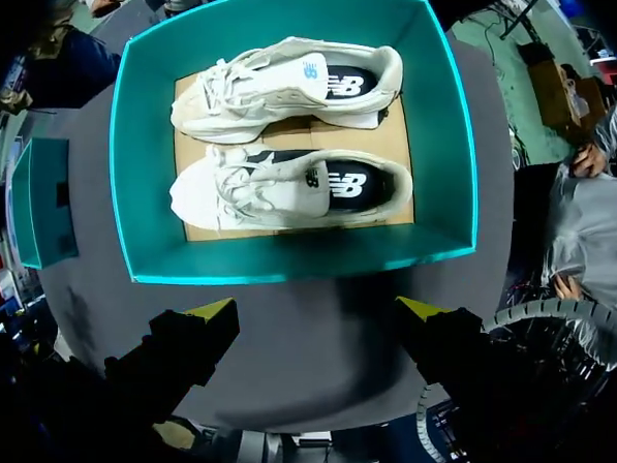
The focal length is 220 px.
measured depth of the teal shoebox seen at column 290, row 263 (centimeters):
20.4
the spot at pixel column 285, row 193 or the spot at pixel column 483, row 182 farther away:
spot at pixel column 483, row 182
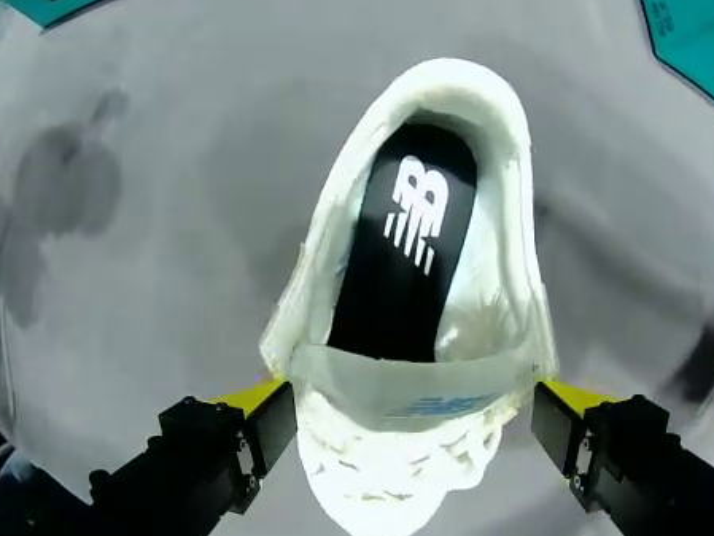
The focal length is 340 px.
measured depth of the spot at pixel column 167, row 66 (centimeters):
21.2
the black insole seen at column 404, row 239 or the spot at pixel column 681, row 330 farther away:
spot at pixel column 681, row 330
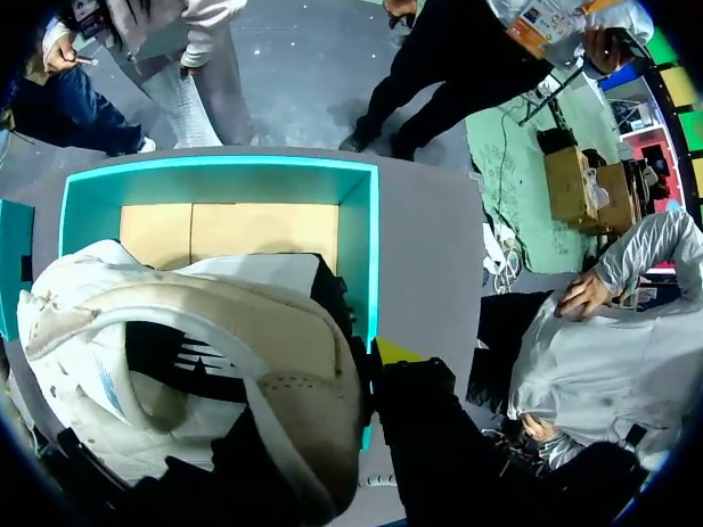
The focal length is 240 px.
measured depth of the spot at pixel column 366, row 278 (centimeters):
21.3
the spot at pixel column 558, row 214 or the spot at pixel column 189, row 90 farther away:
spot at pixel column 558, row 214
